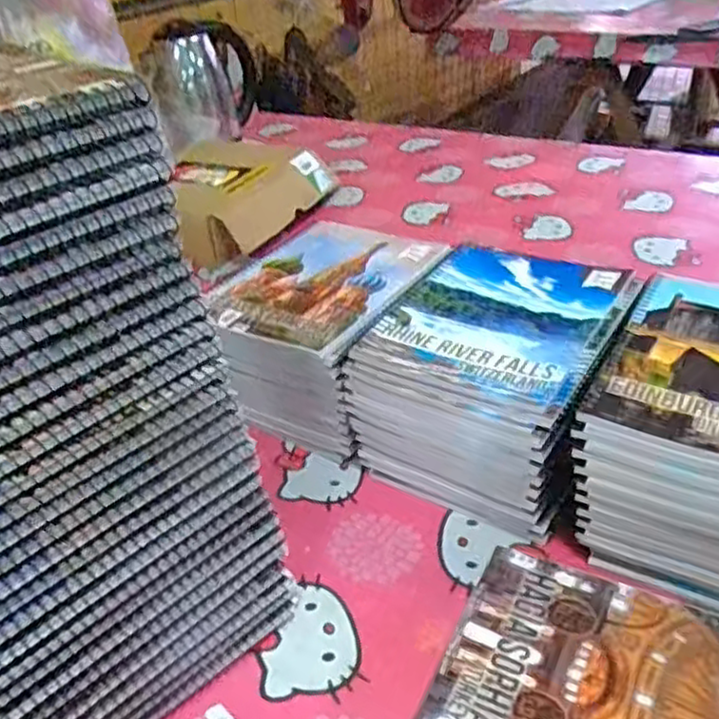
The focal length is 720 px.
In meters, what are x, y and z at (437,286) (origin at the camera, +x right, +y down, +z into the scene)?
(0.063, -0.059, 0.588)

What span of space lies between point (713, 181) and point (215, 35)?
0.859m

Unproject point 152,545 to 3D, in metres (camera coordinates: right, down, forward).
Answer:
(-0.109, 0.098, 0.381)

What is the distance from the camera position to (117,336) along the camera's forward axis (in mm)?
331

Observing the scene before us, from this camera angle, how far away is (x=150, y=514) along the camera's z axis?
0.375 meters

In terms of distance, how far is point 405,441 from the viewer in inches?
21.51

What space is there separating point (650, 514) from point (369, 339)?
0.722ft

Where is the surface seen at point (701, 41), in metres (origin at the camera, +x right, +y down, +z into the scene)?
(0.884, -0.823, 1.873)

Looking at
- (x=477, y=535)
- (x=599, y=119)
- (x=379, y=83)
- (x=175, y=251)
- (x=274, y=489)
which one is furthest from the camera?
(x=599, y=119)

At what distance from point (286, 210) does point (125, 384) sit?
67.3cm

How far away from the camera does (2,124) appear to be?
0.272m

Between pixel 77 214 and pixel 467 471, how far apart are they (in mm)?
324

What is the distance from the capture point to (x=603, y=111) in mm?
2365

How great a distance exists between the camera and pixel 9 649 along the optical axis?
34.0 cm

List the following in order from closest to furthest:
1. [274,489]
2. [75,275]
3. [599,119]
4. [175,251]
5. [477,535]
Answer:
[75,275] < [175,251] < [477,535] < [274,489] < [599,119]

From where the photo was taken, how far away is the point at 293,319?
567mm

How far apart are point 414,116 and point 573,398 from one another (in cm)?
204.9

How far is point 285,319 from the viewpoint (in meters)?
0.567

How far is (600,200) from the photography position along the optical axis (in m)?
1.002

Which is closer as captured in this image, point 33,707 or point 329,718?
point 33,707

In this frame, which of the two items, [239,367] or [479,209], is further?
[479,209]

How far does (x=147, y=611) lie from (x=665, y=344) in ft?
1.211

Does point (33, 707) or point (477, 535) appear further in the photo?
point (477, 535)
